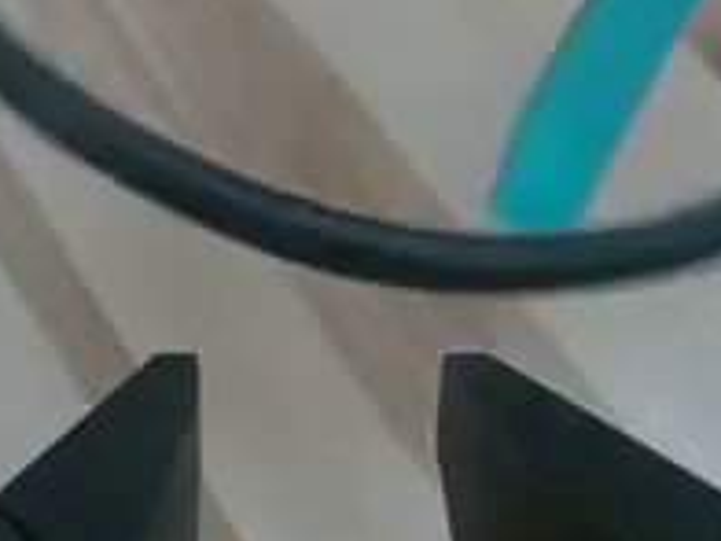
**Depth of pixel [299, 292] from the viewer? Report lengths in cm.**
30 centimetres from the camera.

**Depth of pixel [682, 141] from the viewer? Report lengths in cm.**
33 centimetres from the camera.

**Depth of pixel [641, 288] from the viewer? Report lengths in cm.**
31 centimetres from the camera.

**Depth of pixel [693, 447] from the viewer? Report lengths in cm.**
29 centimetres from the camera.

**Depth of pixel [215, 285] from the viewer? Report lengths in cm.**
30 centimetres from the camera.

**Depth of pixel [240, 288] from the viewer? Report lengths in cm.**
30 centimetres from the camera.

